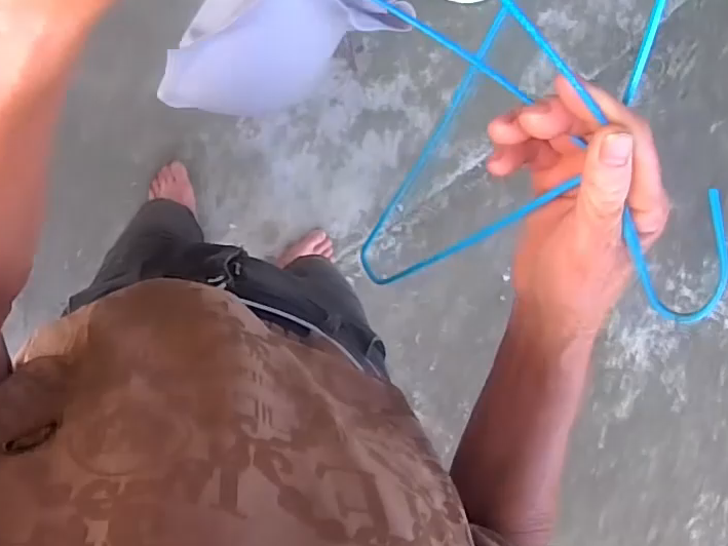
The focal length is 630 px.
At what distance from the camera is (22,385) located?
280 mm

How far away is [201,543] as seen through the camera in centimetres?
18.4

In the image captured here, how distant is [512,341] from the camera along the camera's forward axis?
0.368m

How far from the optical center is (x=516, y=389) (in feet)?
1.198

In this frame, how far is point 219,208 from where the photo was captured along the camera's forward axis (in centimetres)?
132.8

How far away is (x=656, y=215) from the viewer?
290mm

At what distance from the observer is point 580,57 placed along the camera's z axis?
1.298 m

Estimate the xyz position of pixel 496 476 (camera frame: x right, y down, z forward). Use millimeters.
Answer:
(90, 126, 380)

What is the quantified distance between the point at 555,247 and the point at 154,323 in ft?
0.732

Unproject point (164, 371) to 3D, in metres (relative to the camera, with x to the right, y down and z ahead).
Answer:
(-0.094, 0.048, 0.290)

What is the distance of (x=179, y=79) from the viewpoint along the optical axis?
39.3 centimetres

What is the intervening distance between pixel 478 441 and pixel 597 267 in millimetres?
153

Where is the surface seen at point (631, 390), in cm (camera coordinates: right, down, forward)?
(72.4, 30.6, 154.6)

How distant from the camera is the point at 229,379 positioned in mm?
289
